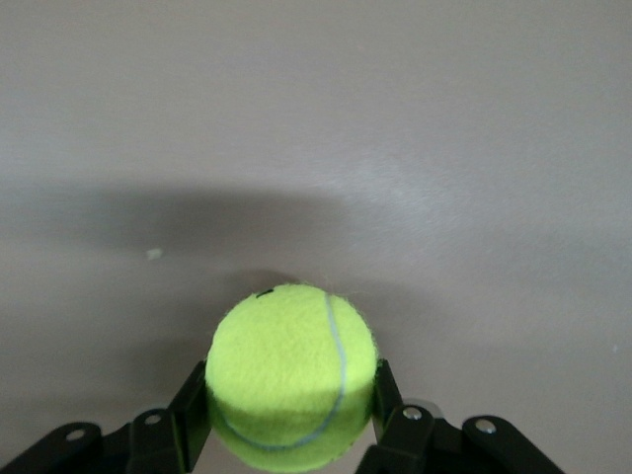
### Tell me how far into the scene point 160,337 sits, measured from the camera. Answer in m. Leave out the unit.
0.190

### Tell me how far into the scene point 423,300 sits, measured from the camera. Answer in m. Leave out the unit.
0.196

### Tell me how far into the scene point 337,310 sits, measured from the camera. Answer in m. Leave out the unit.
0.140

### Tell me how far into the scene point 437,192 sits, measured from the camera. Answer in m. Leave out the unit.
0.192

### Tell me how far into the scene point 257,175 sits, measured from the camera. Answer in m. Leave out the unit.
0.187

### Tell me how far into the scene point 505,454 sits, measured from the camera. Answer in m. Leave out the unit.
0.093

